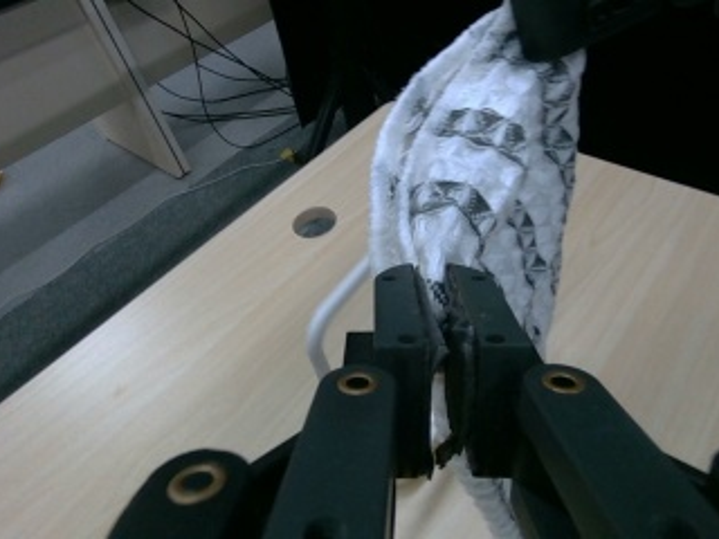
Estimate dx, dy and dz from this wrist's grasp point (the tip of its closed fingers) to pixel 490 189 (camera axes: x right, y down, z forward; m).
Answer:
(0.017, -0.027, 0.012)

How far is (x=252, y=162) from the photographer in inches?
67.78

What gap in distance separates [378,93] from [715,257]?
1.199 metres

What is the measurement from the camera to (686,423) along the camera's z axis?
1.089 ft

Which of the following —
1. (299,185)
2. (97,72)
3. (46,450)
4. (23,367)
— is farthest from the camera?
(97,72)

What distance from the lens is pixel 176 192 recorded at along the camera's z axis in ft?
5.539

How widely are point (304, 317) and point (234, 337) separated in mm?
66

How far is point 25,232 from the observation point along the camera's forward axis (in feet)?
5.536

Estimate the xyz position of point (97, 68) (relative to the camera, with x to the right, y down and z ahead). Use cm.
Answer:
(-73.6, -56.8, 140.9)

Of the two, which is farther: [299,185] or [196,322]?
[299,185]

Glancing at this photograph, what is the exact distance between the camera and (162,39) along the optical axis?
149.0 centimetres

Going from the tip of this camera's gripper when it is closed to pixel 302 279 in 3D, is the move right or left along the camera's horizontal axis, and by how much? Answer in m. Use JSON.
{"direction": "left", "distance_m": 0.073}

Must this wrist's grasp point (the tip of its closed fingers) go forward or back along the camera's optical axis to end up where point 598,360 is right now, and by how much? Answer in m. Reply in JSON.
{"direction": "forward", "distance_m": 0.265}

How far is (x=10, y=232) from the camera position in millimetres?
1702

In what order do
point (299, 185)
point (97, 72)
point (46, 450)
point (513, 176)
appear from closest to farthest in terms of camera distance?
point (513, 176), point (46, 450), point (299, 185), point (97, 72)

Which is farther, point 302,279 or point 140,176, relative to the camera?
point 140,176

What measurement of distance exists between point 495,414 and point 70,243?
1799mm

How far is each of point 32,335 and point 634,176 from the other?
1487 mm

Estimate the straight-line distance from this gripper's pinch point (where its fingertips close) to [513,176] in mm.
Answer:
45

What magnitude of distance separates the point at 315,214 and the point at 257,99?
5.237ft

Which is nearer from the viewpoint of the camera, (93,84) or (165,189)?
(93,84)

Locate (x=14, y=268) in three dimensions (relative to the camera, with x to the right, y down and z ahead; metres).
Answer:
(-1.066, -0.003, 1.565)

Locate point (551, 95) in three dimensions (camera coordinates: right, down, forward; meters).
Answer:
(0.061, -0.055, 0.151)

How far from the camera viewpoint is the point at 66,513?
1.230 ft

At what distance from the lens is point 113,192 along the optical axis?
1753 mm

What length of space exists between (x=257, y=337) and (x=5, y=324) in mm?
1308

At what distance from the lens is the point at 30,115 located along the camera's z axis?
134.9cm
